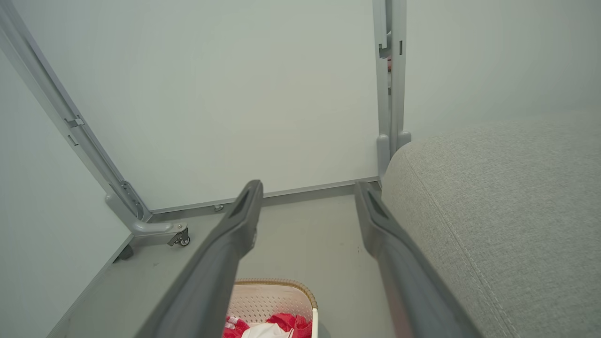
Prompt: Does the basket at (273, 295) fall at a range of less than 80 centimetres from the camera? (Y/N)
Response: Y

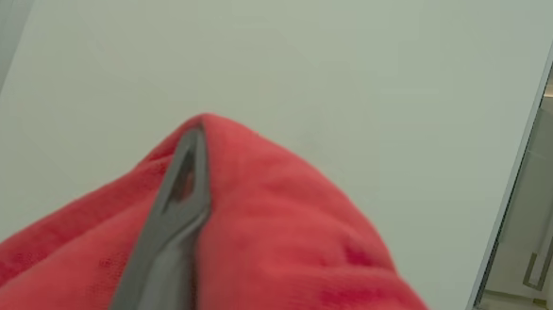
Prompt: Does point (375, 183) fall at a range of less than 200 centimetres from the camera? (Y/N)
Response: Y

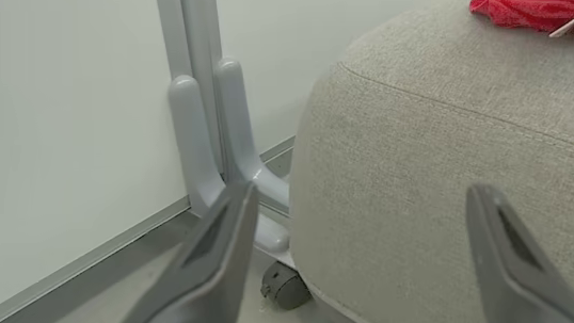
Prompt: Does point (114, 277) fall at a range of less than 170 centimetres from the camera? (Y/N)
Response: Y

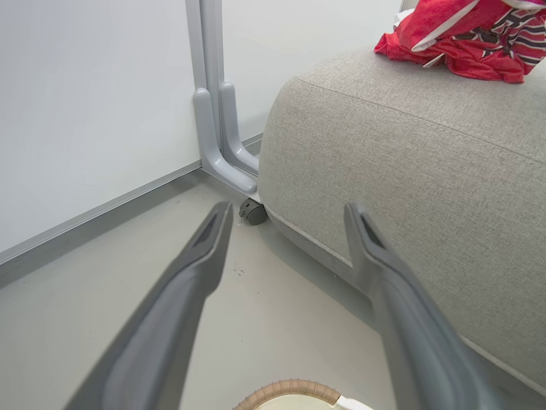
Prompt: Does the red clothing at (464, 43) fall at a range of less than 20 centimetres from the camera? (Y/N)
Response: N

